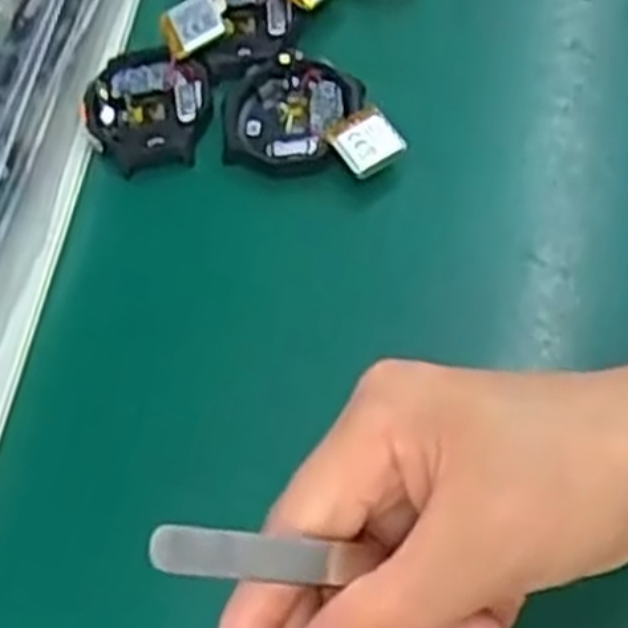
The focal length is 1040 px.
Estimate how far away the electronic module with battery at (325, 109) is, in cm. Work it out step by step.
Opposite edges: (223, 140), (406, 141)
Physical span ≈ 6.8 cm
Span in pixels = √((406 − 223)² + (141 − 140)²) = 183 px
Distance from the camera = focal length × physical span ÷ span in pixels = 1040 × 6.8 ÷ 183 = 38.6 cm
